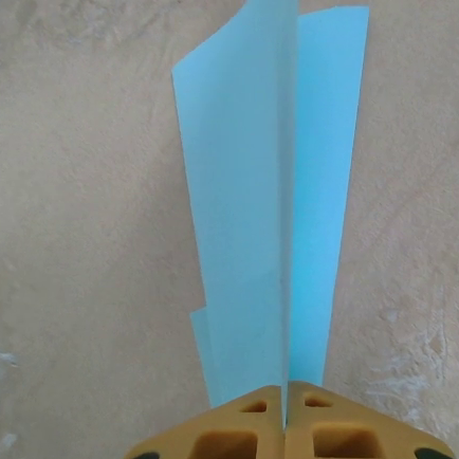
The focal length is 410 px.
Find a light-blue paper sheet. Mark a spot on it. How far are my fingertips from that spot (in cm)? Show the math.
Where the fingertips would meet: pixel (283, 401), depth ≈ 9.4 cm
Light-blue paper sheet: pixel (269, 173), depth ≈ 14.2 cm
Forward = object depth − fingertip depth = 14.2 − 9.4 = 4.8 cm
Right of the fingertips ≈ -0.5 cm
Down from the fingertips ≈ -6.1 cm
Distance = √(forward² + right² + down²) = √(4.8² + (-0.5)² + (-6.1)²) = 7.8 cm
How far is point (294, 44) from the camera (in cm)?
16.2
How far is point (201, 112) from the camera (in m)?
0.156
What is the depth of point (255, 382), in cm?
11.7
